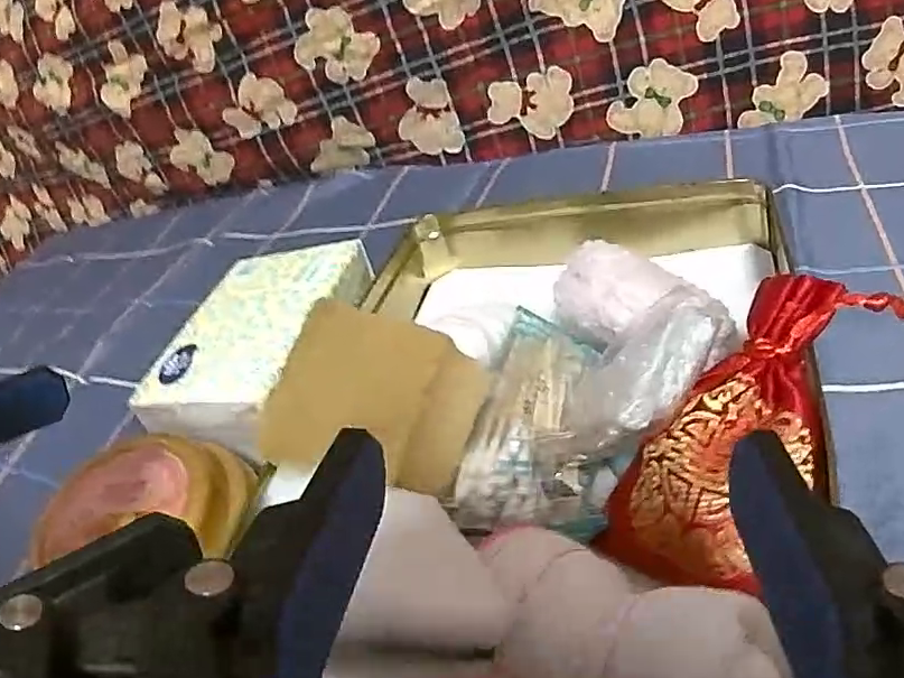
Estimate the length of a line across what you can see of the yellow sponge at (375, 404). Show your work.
True size ≈ 6.9 cm
Edge pixels: (279, 377), (470, 432)
Size in the image = sqrt((470 - 279)^2 + (432 - 377)^2) = 199 px
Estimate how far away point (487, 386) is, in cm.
24.4
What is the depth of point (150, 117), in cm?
58.3
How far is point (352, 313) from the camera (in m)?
0.229
